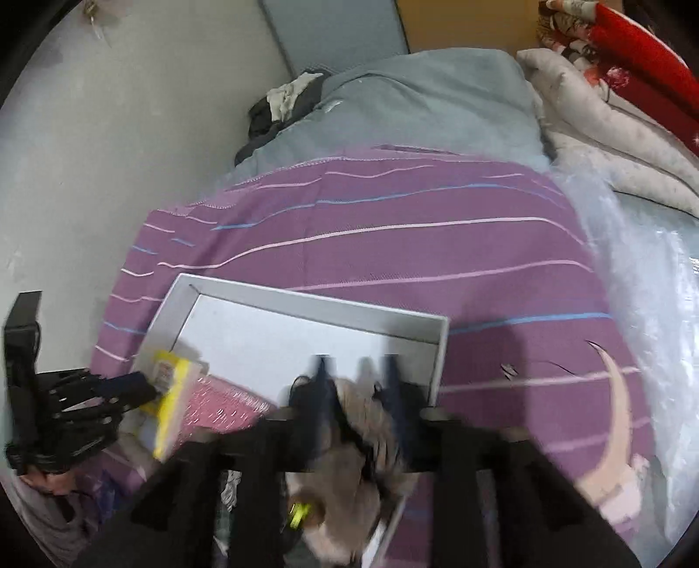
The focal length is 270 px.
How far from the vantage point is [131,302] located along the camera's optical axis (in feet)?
0.894

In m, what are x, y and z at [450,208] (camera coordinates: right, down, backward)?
(0.079, -0.071, -0.207)

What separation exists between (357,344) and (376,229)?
0.306 ft

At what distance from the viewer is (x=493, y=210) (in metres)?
0.195

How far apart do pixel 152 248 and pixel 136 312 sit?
12.5cm

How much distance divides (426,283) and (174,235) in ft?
1.050

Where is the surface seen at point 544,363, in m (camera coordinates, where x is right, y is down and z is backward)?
(0.119, 0.044, -0.135)

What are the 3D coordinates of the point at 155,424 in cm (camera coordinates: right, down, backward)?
(-17.9, 11.7, -16.8)

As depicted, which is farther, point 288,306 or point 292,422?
point 288,306

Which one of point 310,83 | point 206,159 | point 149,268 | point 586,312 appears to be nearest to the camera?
point 586,312

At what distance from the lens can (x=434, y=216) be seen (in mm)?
208

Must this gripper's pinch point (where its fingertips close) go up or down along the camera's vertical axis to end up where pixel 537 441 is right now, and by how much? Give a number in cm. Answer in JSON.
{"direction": "down", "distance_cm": 5.1}

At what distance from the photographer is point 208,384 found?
0.191m

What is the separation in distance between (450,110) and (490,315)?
436 millimetres

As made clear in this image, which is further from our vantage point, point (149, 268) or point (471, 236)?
point (149, 268)

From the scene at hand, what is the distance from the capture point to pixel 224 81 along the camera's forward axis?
0.508 m

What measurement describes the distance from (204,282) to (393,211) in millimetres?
191

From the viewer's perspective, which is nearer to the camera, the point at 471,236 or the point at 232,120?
the point at 471,236

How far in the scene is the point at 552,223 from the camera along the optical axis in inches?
6.87

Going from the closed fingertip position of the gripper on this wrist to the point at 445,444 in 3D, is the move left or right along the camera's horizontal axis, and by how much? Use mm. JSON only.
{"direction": "right", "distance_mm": 25}

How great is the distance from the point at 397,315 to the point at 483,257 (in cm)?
8.1

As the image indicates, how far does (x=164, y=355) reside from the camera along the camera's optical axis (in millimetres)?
211

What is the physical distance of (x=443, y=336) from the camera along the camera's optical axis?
148 millimetres

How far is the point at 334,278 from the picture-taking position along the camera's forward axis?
0.209 meters

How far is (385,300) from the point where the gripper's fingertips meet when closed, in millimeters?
75

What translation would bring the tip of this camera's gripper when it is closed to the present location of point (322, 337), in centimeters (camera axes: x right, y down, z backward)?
(-2.7, -0.2, -7.9)

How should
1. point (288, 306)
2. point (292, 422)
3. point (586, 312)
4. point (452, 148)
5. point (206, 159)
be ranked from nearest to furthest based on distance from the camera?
point (292, 422) → point (586, 312) → point (288, 306) → point (452, 148) → point (206, 159)
